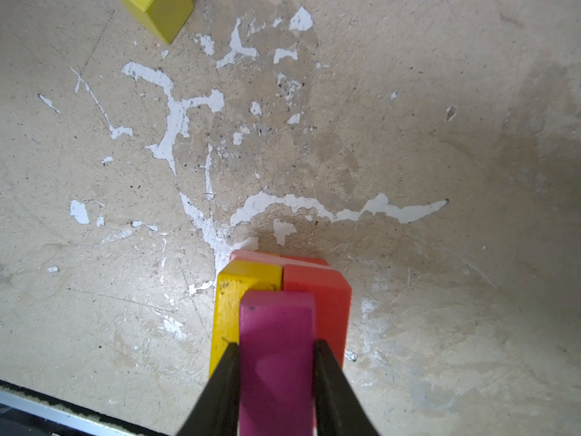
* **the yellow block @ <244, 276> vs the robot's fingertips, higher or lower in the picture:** Higher
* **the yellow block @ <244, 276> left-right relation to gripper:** Left
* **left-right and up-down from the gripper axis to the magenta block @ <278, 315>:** 0 cm to the right / 2 cm up
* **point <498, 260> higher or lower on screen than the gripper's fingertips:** Higher
